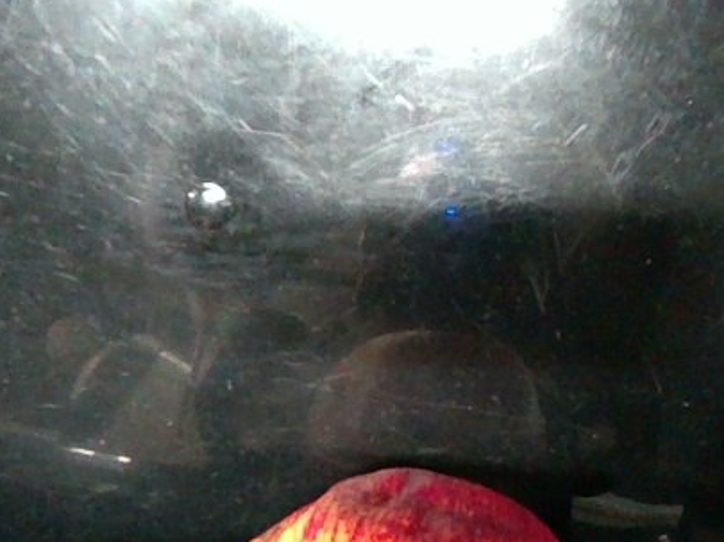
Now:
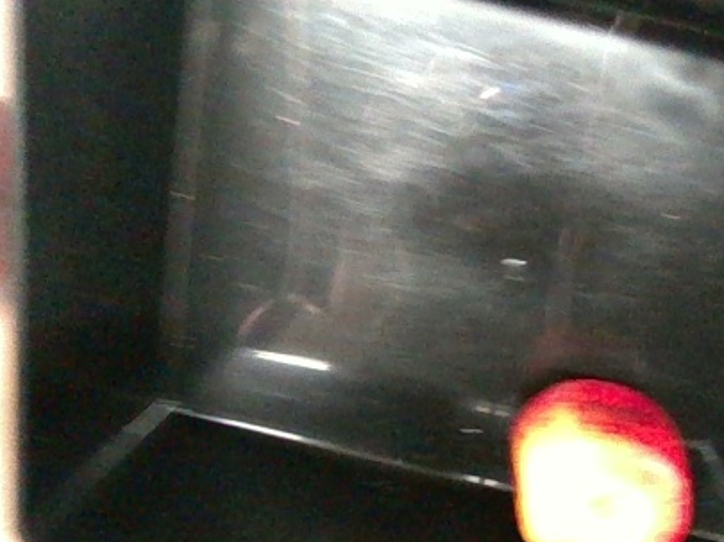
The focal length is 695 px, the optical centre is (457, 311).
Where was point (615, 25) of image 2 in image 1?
out of view
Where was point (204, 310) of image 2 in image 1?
out of view
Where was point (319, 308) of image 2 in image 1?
out of view
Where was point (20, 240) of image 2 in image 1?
out of view
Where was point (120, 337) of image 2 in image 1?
out of view
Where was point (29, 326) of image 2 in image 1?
out of view
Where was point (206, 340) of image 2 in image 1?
out of view
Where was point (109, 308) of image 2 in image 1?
out of view
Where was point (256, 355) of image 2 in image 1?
out of view
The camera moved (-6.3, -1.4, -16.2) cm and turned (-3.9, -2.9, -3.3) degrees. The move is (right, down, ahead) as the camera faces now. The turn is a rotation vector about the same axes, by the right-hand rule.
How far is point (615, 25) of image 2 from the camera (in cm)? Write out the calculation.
In image 1: out of view, so can't triangulate
Depth by eye ~ 26.5 cm
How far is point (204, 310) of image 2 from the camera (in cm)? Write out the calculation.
In image 1: out of view, so can't triangulate
Depth by eye ~ 31.7 cm
